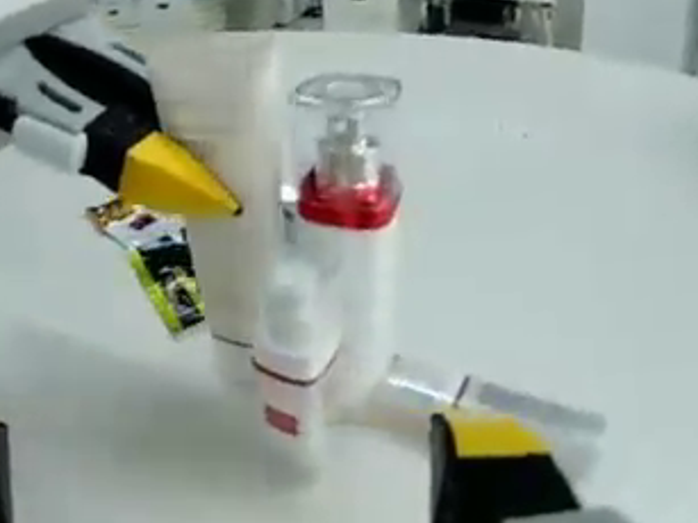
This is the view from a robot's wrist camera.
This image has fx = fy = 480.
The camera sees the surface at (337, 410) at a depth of 24 cm.
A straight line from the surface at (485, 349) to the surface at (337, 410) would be 10 cm long.
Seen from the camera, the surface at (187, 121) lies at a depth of 18 cm.
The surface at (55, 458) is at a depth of 21 cm.
